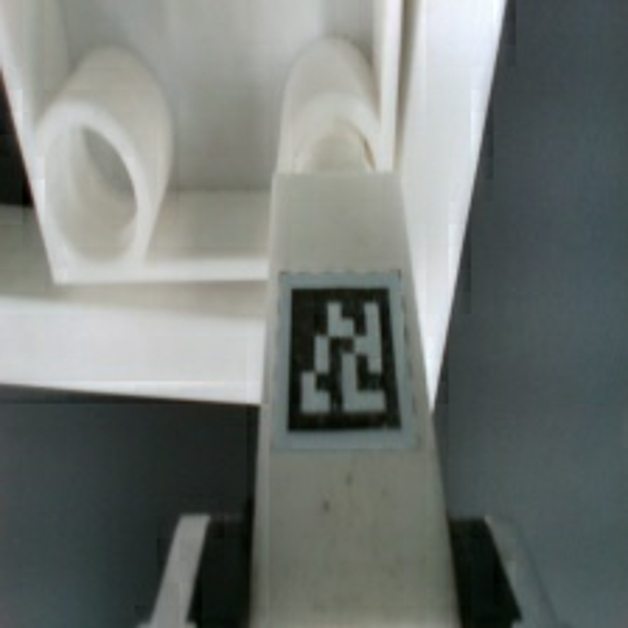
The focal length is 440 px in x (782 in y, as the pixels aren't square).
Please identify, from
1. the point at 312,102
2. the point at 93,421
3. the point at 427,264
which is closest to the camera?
the point at 312,102

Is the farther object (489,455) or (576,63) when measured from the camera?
(489,455)

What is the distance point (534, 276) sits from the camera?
0.568 ft

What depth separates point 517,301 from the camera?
17.7cm

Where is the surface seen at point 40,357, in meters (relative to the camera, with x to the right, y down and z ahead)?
(-0.090, 0.009, 0.144)

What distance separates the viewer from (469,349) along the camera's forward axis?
185 millimetres

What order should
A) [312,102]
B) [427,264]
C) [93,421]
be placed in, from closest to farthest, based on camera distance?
[312,102], [427,264], [93,421]

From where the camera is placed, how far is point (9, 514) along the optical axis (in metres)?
0.216

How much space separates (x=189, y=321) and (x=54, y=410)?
0.092 meters

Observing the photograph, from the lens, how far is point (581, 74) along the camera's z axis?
5.74 inches

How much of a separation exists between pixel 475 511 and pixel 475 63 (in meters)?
0.145

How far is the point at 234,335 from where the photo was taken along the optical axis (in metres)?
0.143

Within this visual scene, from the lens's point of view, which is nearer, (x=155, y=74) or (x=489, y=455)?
(x=155, y=74)

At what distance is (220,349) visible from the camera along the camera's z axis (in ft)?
0.475

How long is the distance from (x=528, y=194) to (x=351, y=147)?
3.35 inches

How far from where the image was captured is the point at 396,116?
4.94 inches

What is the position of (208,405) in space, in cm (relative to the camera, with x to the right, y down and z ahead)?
(-4.8, 2.4, 19.3)

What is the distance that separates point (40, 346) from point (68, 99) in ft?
0.161

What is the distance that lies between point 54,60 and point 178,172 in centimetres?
4.1

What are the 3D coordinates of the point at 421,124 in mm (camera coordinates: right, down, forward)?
(29, -29, 124)

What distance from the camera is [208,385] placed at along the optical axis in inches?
5.87

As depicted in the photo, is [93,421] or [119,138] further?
[93,421]

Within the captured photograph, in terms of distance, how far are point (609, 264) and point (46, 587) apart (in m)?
0.282
